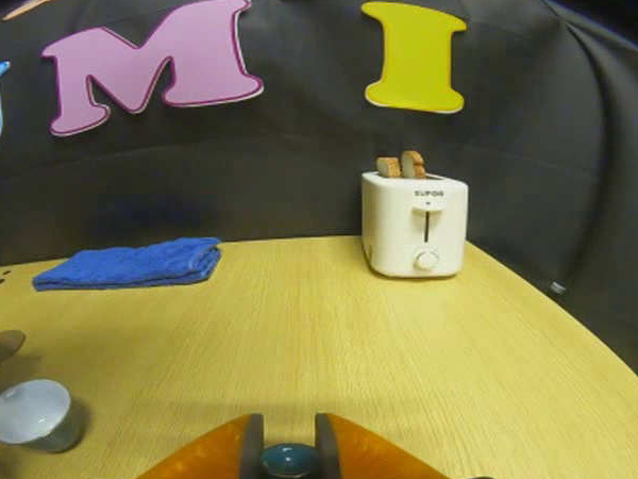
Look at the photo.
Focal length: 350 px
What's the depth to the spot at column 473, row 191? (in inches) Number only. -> 24.5
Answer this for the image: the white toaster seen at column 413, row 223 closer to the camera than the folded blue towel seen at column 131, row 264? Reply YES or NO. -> YES
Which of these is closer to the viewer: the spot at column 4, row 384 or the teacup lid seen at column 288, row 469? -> teacup lid seen at column 288, row 469
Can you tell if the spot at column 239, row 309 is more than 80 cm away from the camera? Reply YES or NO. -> NO
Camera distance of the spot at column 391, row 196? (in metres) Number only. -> 0.427
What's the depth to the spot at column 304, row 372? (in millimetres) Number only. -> 280
